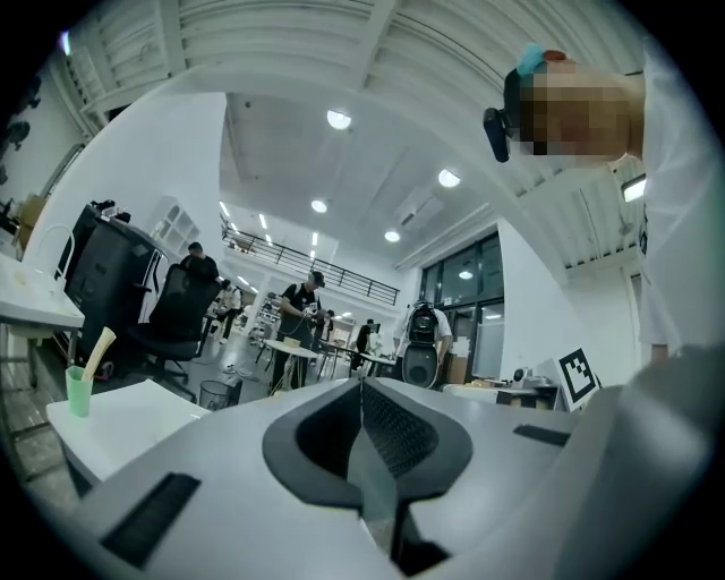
Operator: Please verify whether the lens is less than 9 meters from point (x=450, y=190).
Robot: yes
Operator: What is the depth value of point (x=494, y=331)?
Robot: 3.20 meters
Operator: Say which is more distant from the camera: point (x=461, y=323) or point (x=487, y=313).
Robot: point (x=461, y=323)
